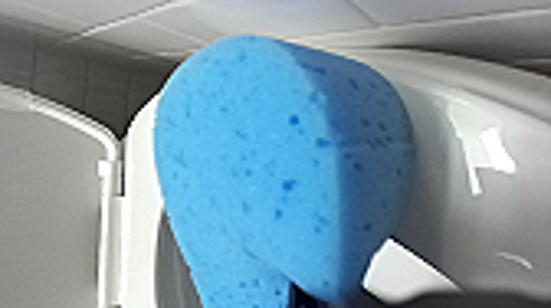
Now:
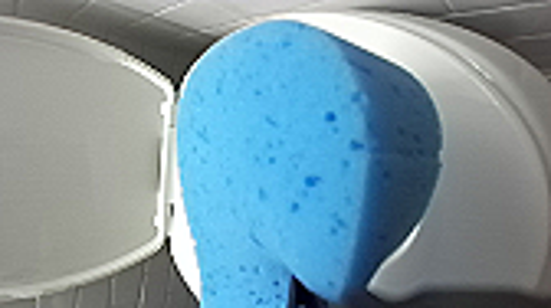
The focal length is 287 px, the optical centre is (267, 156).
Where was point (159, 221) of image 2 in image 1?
out of view
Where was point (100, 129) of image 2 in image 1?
[4, 207]
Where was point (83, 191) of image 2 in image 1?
out of view
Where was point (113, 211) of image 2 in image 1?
out of view
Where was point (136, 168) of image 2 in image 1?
[66, 255]
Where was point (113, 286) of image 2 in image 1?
out of view
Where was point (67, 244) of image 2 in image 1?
out of view
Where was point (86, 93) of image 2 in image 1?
out of view
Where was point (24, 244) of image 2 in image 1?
out of view
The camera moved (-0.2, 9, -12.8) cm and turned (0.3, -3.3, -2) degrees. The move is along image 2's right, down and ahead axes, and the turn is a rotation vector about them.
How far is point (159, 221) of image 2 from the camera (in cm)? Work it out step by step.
Same point in image 1: out of view, so can't triangulate
Depth by eye ≈ 48.3 cm
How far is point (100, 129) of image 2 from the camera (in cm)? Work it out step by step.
Same point in image 1: (4, 207)
Lens distortion: small
With the camera's turn undone = (4, 207) rotated by (-0.3, 3.3, 2) degrees = (31, 198)
Shift in x = 31 - 100 = -69 px
Pixels from centre = 31 - 267 = -236 px
Depth = (focal length · move right - pixels from centre · move ahead) / shift = (287 · (-0.2) - (-236) · (-12.8)) / (-69) = (-57.4 - 3020.8) / (-69) = -3078.2 / (-69) = 44.6 cm
